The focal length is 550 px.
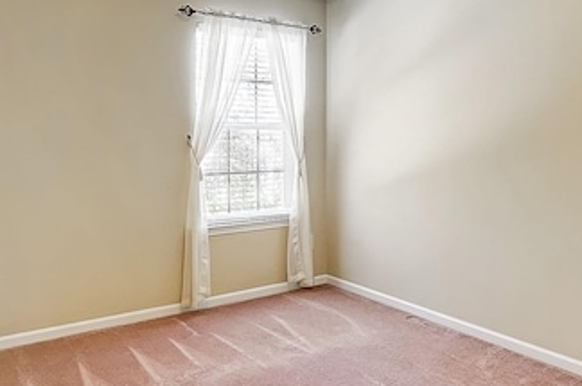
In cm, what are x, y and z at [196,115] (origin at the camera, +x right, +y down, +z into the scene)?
(-67, -56, 389)

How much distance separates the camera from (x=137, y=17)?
360cm

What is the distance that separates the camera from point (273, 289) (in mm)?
4388

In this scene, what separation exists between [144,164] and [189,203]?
423 mm

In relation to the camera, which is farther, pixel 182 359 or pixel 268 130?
pixel 268 130

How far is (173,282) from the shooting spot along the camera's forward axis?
3.93 meters

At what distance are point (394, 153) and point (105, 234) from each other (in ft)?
6.77

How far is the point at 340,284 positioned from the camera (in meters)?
4.54

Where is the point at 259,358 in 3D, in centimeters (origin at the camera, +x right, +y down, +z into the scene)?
(-17, 92, 318)

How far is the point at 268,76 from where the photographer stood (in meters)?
4.27

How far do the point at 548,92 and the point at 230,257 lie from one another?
8.08 feet

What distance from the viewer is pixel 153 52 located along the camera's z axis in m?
3.69

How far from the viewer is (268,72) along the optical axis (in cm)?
426

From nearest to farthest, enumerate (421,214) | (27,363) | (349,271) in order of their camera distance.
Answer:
1. (27,363)
2. (421,214)
3. (349,271)

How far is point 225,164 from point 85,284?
4.21 feet

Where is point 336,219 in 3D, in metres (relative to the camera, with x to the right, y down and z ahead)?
(0.38, 0.21, 4.55)

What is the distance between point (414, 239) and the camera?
3844 mm

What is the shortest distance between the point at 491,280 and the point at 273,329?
1.40m

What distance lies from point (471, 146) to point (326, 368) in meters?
1.59

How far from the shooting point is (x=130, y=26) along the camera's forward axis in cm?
358

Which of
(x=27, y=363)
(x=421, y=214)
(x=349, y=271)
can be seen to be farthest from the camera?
(x=349, y=271)

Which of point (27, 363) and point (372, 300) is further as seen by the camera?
point (372, 300)

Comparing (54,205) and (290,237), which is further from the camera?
(290,237)
